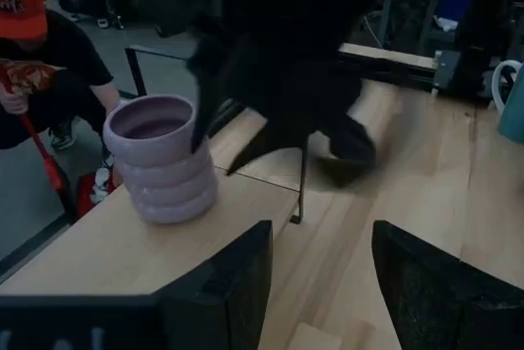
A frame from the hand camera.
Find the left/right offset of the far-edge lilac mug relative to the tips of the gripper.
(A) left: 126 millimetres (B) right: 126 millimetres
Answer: (A) left: 126 millimetres
